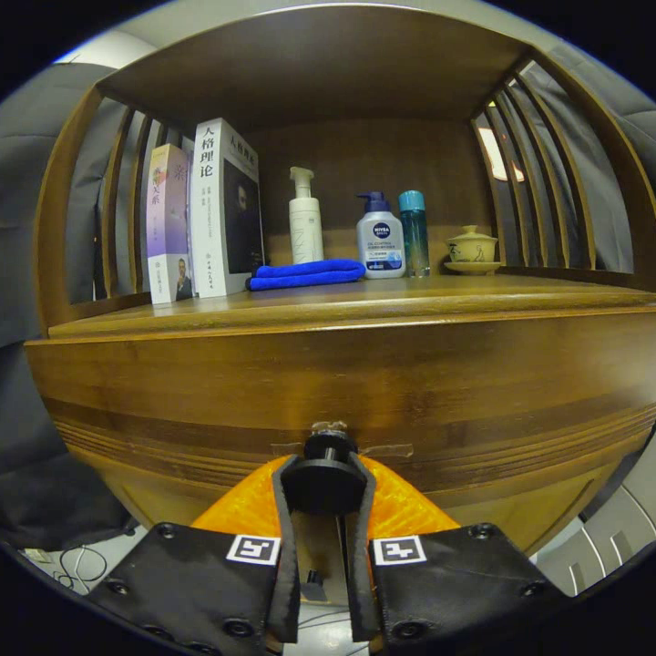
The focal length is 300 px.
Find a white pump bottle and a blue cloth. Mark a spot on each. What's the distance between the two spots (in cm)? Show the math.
White pump bottle: at (302, 206), depth ≈ 36.5 cm
Blue cloth: at (326, 271), depth ≈ 33.6 cm
Gap in the image plane ≈ 12.2 cm
Depth gap = 36.5 − 33.6 = 2.9 cm
Distance = √(gap in the image plane² + depth gap²) = √(12.2² + 2.9²) = 12.5 cm
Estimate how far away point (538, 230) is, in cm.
29.8
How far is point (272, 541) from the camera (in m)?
0.06
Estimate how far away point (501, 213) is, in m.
0.40
